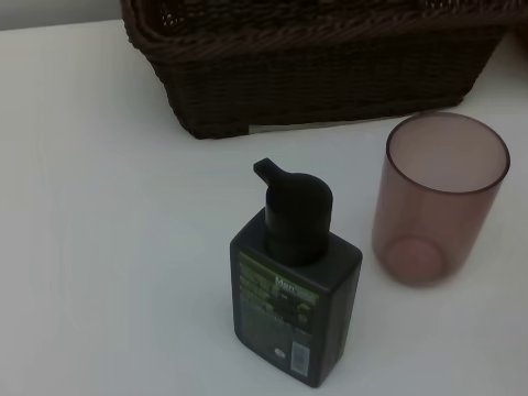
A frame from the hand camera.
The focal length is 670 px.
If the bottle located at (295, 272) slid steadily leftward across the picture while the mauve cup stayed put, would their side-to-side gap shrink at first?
No

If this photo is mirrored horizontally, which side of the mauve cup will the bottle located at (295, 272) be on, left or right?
Right

